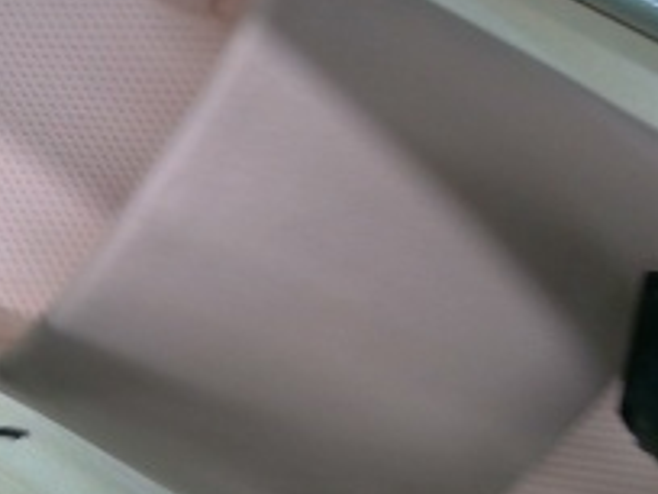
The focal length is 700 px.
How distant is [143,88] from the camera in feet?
0.49

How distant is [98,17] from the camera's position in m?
0.15

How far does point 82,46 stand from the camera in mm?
150

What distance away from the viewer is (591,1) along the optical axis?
0.16 metres

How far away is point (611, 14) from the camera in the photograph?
0.16m

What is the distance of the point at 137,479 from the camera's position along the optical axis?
16.6cm

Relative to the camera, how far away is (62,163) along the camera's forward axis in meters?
0.15

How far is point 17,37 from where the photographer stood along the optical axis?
0.15m
